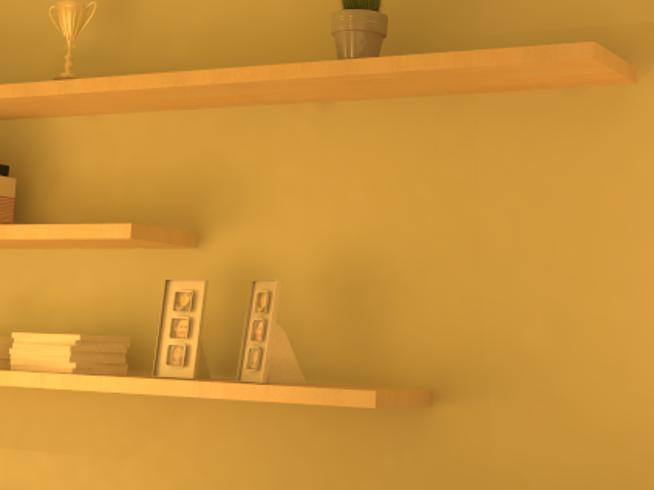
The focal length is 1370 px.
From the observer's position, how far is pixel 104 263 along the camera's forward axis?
160 inches

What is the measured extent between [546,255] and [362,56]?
68 cm

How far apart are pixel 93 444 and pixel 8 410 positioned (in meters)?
0.34

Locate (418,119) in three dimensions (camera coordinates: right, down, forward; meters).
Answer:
(0.24, -0.33, 3.58)

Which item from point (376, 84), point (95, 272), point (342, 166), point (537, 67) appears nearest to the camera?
point (537, 67)

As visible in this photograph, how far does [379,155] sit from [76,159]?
1.04 meters

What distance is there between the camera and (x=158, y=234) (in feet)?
12.3

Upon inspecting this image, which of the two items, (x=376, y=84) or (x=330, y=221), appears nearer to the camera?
(x=376, y=84)

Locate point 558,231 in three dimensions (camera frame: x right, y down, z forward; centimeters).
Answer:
(57, -3, 335)

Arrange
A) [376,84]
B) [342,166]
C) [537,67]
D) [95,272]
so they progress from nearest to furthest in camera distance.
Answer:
[537,67] < [376,84] < [342,166] < [95,272]

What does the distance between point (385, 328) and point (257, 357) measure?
0.34 metres

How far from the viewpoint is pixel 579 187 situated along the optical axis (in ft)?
10.9

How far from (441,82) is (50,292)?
1.46m

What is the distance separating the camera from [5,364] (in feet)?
13.2

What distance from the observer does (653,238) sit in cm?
322

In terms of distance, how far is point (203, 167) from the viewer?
392cm

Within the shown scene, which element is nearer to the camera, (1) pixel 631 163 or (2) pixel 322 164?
(1) pixel 631 163

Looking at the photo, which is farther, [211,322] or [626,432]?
[211,322]

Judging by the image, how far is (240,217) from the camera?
12.6 ft

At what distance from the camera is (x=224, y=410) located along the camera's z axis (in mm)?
3810

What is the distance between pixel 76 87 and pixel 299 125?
0.62 meters

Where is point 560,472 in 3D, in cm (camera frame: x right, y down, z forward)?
(56, 54, 330)

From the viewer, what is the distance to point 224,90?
3.64 m
